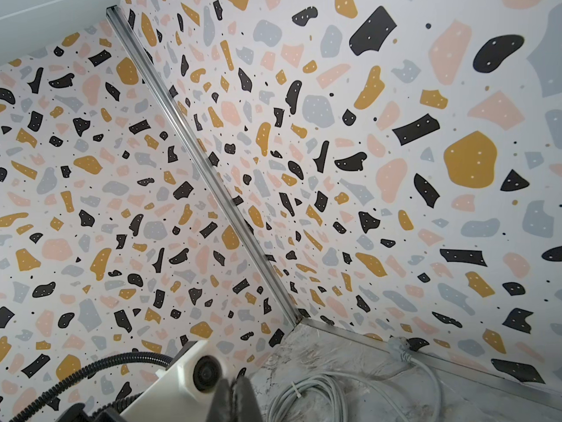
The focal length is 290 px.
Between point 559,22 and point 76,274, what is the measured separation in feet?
2.760

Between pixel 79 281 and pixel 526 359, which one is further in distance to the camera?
pixel 79 281

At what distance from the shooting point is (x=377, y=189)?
0.496m

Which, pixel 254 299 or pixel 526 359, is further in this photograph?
pixel 254 299

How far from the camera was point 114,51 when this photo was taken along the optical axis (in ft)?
2.361

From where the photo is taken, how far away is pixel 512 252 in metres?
0.412

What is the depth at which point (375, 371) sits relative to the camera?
1.973 feet

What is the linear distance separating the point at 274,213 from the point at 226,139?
0.664 feet

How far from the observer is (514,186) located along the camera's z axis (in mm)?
375

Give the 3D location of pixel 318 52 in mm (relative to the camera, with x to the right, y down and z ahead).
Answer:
(49, -210, 445)

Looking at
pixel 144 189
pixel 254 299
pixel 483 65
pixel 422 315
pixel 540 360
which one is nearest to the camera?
pixel 483 65

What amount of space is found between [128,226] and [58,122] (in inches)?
11.28

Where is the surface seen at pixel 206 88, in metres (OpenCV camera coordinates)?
(-0.171, -0.256, 0.652)

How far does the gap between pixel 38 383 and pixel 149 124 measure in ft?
2.083

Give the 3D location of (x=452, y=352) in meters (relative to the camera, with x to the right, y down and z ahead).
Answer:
(0.297, 0.236, 0.564)

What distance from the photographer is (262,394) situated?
2.241 feet

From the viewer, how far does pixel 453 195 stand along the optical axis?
0.423m

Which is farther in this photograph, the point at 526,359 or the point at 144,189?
the point at 144,189

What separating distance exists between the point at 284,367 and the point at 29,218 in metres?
0.696

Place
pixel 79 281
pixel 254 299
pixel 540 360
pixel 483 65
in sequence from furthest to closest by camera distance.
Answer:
pixel 254 299 > pixel 79 281 > pixel 540 360 > pixel 483 65

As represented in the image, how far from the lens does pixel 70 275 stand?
0.617 m

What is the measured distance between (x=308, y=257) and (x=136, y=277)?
0.439 metres

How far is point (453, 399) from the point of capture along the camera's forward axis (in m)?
0.494
